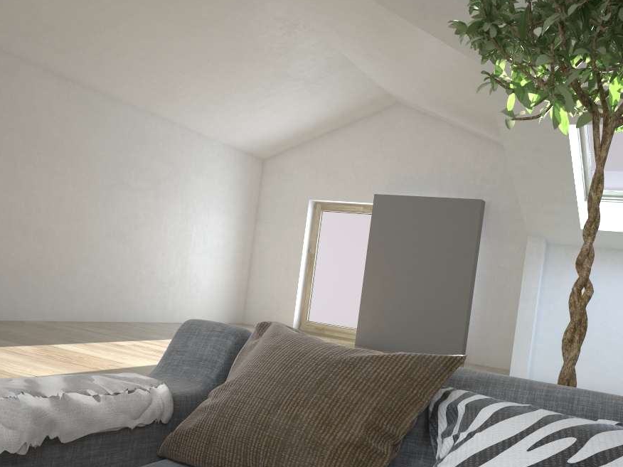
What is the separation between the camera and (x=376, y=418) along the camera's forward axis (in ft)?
3.73

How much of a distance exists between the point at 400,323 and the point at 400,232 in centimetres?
129

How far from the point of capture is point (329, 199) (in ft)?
33.0

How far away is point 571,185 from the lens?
632cm

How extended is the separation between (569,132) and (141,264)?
5.56 m

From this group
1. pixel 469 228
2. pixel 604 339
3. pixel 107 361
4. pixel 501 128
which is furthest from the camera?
pixel 469 228

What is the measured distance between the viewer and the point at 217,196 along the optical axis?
9.83 m

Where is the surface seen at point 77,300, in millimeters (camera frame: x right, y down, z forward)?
(-2819, 811, 7678)

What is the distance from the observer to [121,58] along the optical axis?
7277 millimetres

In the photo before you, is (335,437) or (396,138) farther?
(396,138)

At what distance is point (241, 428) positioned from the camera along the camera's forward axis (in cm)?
120

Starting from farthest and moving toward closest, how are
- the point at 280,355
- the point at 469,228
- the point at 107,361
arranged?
1. the point at 469,228
2. the point at 107,361
3. the point at 280,355

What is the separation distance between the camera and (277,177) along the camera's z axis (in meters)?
10.6

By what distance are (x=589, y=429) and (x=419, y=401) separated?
307 mm

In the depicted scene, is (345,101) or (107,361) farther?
(345,101)

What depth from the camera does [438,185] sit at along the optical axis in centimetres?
919

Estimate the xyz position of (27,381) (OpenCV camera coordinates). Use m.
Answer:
(-0.53, 0.28, 1.18)

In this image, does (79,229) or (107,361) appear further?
(79,229)

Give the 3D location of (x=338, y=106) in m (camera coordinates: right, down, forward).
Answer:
(0.41, -1.84, 9.43)

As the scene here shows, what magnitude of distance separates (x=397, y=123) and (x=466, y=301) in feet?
9.68

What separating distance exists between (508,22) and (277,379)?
1173mm

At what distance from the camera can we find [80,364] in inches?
186

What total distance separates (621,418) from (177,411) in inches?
36.2
